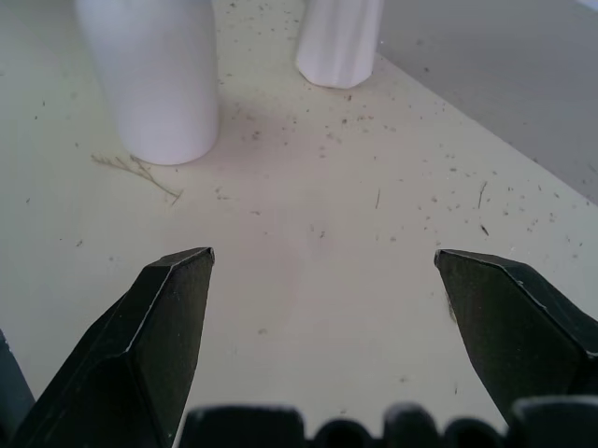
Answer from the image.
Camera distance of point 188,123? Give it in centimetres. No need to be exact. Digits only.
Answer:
25
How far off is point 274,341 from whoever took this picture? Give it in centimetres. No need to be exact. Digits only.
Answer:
21
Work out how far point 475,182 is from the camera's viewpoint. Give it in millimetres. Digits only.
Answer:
317
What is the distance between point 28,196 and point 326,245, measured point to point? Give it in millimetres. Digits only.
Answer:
203
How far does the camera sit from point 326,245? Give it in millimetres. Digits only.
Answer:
257
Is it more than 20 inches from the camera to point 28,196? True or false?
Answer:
False
